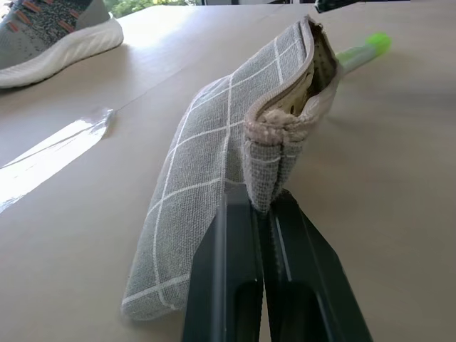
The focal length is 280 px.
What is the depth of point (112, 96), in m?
0.334
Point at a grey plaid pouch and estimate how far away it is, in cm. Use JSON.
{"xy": [247, 140], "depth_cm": 6.8}
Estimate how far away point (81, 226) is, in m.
0.185
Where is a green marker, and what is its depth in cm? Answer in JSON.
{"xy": [352, 58], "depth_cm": 26.9}
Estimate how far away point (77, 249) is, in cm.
17.0
